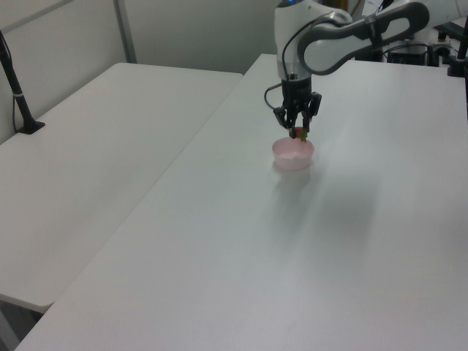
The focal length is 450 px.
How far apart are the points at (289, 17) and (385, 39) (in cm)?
21.8
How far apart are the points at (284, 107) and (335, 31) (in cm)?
27.6
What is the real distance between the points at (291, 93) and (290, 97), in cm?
1.1
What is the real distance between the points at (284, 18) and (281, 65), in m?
0.115
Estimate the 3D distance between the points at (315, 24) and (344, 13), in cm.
8.3
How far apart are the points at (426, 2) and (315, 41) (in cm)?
21.2
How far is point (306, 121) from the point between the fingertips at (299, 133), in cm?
4.0
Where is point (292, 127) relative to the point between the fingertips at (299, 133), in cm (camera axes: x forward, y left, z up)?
-4.2, 2.5, 1.1
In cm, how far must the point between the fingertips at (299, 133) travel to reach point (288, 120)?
5.8
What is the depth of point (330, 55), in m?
0.903
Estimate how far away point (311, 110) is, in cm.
118.7
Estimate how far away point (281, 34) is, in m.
1.004
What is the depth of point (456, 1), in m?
0.819
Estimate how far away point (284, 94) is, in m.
1.113
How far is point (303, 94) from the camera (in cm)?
109.4
